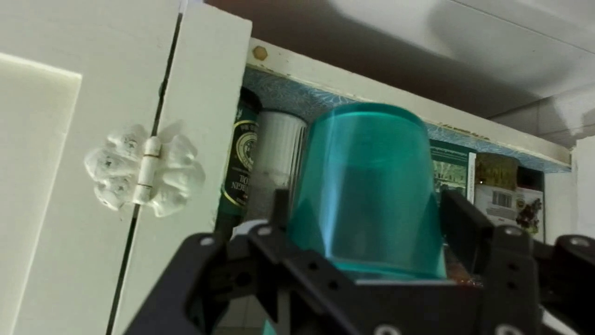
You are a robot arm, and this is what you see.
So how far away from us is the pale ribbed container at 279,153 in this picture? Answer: 344 mm.
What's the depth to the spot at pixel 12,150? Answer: 182 mm.
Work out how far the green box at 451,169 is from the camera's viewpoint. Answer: 378 mm.
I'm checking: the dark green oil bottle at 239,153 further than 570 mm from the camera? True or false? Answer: False.
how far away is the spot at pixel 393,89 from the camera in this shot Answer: 312 mm.
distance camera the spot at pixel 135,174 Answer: 198 mm.
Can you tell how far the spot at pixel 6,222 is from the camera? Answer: 178 mm.
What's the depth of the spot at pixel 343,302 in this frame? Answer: 78 mm.
